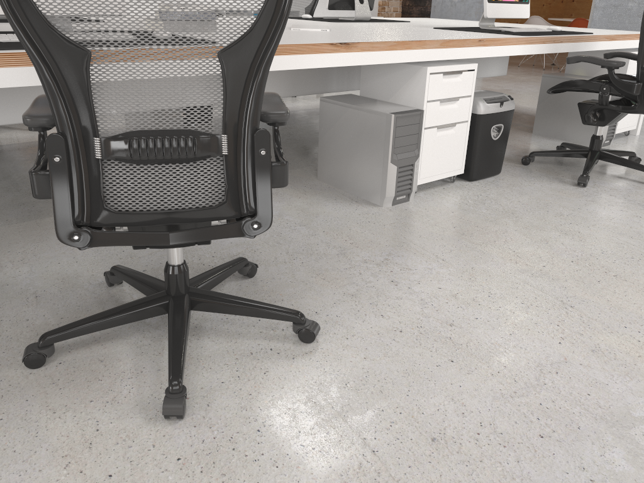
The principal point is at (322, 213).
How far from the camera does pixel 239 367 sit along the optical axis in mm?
1506

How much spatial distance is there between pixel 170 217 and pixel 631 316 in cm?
151

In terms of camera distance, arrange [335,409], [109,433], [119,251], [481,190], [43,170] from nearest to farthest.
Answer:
1. [43,170]
2. [109,433]
3. [335,409]
4. [119,251]
5. [481,190]

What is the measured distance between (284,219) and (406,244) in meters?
0.57

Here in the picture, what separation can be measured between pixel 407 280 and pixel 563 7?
39.5 ft

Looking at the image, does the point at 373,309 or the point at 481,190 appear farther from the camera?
the point at 481,190

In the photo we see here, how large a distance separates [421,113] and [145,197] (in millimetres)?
1702

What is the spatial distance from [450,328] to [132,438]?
0.96m

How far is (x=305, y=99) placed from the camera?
5.46 metres

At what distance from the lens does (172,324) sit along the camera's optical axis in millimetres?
1483

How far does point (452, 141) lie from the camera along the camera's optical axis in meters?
2.92

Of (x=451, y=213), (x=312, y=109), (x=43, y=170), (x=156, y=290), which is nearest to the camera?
(x=43, y=170)

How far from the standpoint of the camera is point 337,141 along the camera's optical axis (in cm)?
287

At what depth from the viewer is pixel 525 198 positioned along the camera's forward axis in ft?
9.48

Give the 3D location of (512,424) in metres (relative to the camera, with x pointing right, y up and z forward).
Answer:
(0.46, -0.51, 1.33)

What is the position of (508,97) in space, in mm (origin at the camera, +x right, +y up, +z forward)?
(1039, 644, 3104)

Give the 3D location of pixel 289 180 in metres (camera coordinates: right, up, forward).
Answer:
(-0.18, 0.18, 3.04)

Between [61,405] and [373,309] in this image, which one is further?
[373,309]

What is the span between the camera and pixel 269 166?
129 cm

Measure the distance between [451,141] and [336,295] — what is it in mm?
1373

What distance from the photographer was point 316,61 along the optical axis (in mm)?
2200

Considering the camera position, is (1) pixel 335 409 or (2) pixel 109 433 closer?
(2) pixel 109 433

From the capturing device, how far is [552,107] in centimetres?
417
